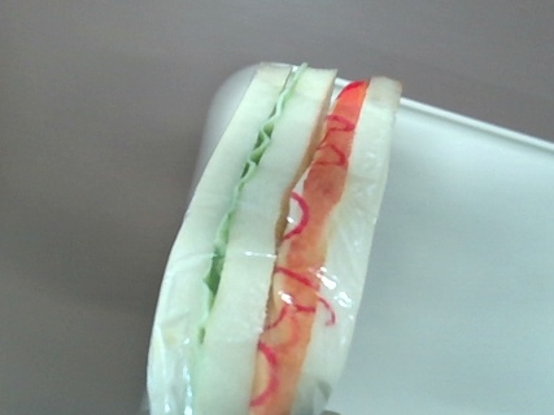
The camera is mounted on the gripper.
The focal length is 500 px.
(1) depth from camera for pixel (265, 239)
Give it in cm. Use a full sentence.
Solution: In camera coordinates, pixel (265, 239) has a depth of 11.4 cm.
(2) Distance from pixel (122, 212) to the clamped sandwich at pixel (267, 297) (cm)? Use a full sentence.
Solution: The estimated distance from pixel (122, 212) to the clamped sandwich at pixel (267, 297) is 21.5 cm.
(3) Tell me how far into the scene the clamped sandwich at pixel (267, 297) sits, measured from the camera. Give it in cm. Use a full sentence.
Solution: The distance from the camera to the clamped sandwich at pixel (267, 297) is 10.8 cm.
